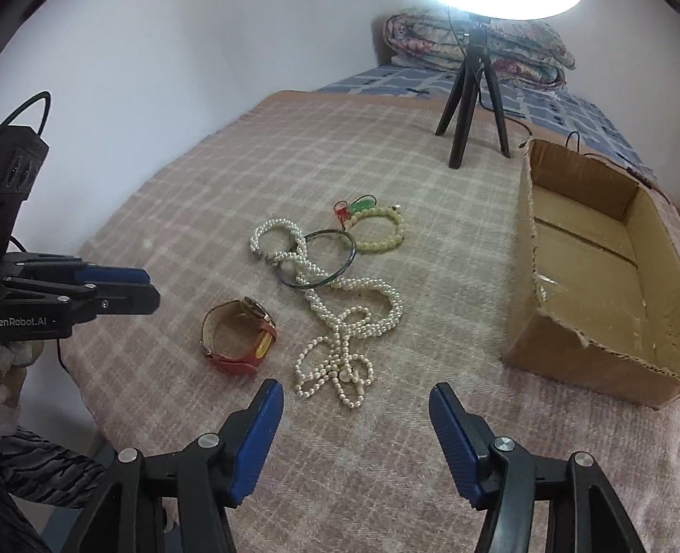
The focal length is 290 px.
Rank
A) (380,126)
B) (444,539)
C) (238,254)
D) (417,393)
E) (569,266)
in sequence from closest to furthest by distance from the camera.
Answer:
(444,539), (417,393), (569,266), (238,254), (380,126)

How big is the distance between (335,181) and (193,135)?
0.403 m

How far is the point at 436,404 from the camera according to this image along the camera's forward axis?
0.093 meters

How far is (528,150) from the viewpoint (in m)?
0.234

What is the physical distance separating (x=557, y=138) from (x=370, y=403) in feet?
1.944

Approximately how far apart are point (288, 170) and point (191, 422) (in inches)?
12.37

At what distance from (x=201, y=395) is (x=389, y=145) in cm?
38.3

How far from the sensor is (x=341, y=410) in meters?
0.168

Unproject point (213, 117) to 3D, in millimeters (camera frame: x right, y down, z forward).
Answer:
(-280, -357, 535)

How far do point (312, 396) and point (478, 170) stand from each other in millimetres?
330

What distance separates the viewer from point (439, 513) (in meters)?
0.117

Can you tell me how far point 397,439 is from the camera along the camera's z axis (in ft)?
0.495

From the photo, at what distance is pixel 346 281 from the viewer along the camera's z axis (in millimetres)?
226

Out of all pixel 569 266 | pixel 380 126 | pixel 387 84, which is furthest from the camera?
pixel 387 84

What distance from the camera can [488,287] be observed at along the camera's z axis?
0.211 m

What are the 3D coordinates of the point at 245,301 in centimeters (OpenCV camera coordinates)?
(-7.1, 1.8, 21.2)

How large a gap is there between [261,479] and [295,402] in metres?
0.056

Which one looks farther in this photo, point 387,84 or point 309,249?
point 387,84

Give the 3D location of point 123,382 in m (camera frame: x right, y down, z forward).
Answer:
(-0.198, 0.088, 0.198)

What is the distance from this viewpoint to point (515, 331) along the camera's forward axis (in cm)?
15.6

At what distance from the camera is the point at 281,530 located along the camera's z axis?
0.121 meters

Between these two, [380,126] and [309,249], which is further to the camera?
[380,126]

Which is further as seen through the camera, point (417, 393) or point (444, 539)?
point (417, 393)
